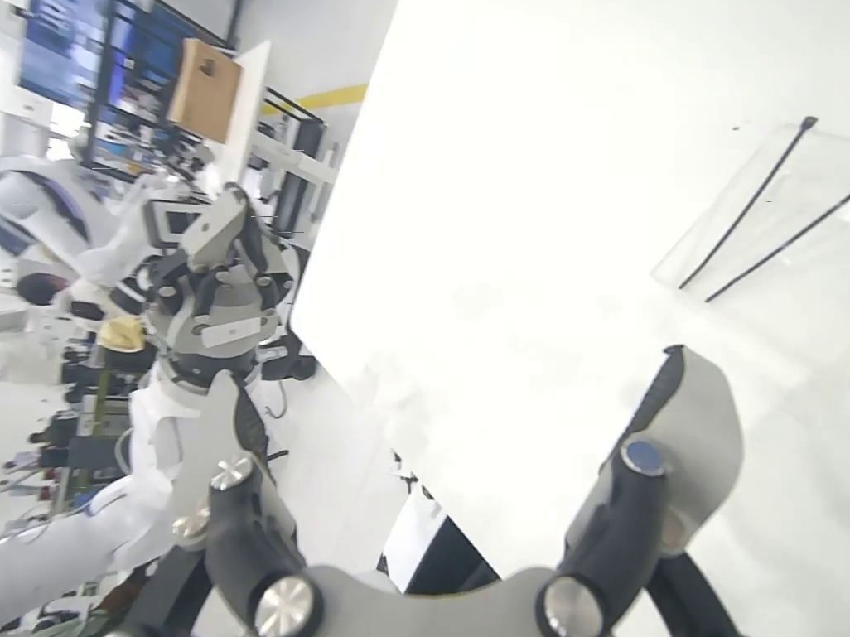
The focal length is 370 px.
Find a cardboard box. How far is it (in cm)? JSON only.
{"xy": [206, 87], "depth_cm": 137.0}
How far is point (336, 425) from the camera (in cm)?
177.3
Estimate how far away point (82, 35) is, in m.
3.185
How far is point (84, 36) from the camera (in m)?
3.190
